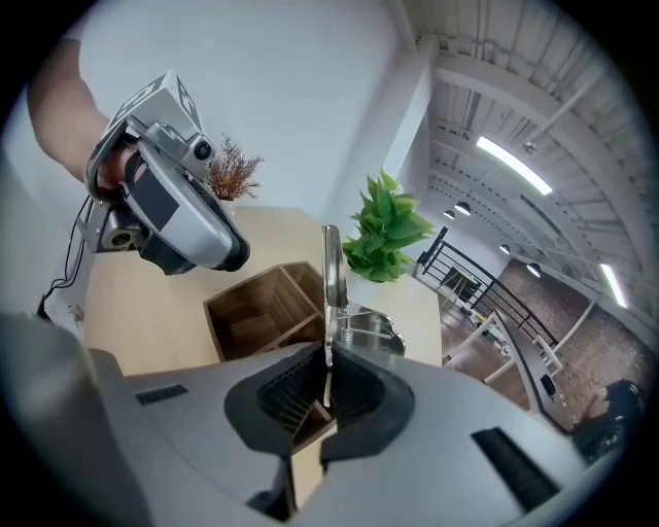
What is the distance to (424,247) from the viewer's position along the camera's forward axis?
4.39 m

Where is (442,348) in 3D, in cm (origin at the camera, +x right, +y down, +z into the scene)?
(140.5, 102.5, 151.4)

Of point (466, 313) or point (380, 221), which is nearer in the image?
point (380, 221)

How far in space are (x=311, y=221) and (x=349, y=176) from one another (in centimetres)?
72.6

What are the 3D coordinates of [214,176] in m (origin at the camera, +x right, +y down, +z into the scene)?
(-0.379, -0.298, 0.417)

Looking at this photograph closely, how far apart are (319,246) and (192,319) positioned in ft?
1.62

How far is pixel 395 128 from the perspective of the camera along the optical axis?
97.8cm

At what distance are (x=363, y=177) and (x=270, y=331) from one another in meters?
1.39

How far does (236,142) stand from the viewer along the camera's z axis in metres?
0.52

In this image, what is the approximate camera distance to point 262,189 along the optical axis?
0.78 meters

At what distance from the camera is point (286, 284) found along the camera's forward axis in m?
0.21

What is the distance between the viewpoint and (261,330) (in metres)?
0.24

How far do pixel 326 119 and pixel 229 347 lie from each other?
46.52 inches

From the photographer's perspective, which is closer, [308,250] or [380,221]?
[380,221]

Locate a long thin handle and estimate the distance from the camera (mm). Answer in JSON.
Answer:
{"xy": [330, 273], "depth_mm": 117}

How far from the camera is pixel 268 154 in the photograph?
26.38 inches

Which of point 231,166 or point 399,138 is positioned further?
point 399,138

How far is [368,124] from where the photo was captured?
103.1 centimetres
